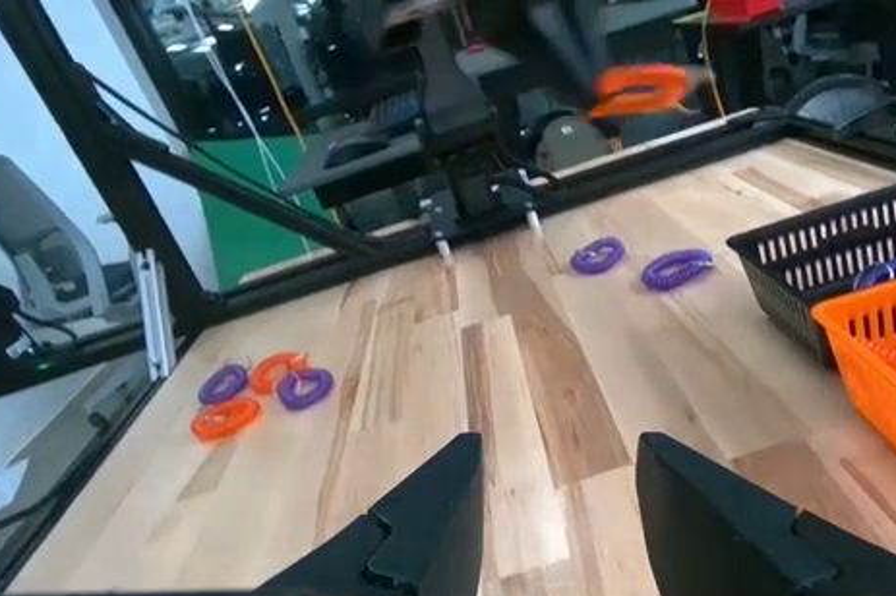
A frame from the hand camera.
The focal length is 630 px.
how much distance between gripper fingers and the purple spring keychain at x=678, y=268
42.1 centimetres
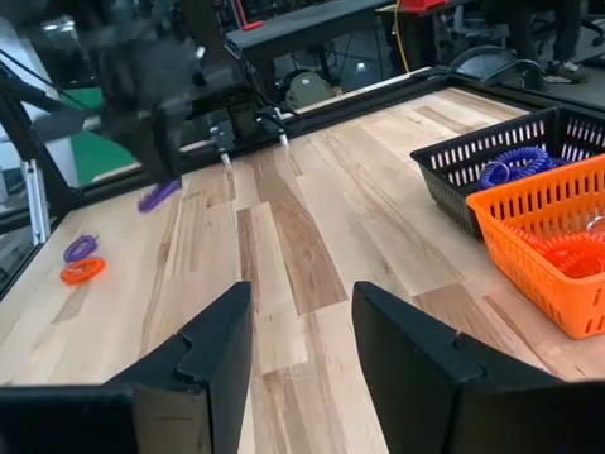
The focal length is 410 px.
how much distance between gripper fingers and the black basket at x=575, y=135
39.8 centimetres
